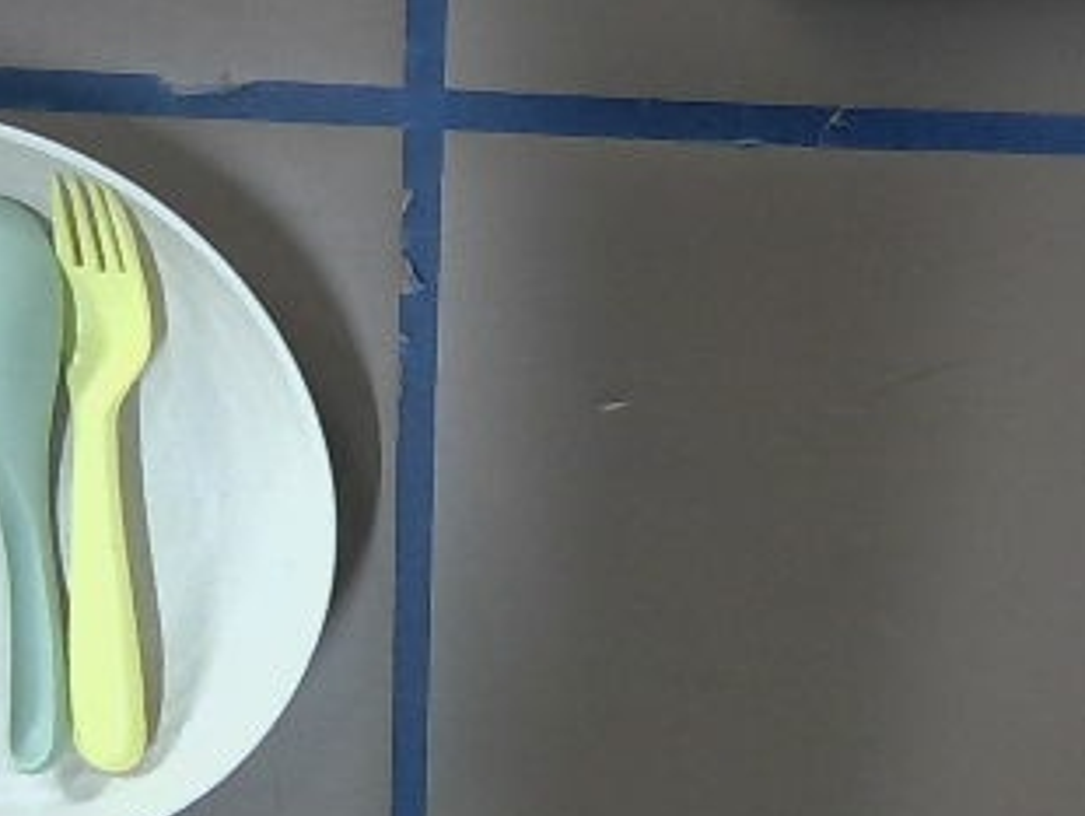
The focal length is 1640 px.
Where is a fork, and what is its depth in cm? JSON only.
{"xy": [96, 239], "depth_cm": 40.2}
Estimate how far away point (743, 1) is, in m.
0.392
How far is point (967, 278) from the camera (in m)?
0.414
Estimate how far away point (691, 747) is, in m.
0.457
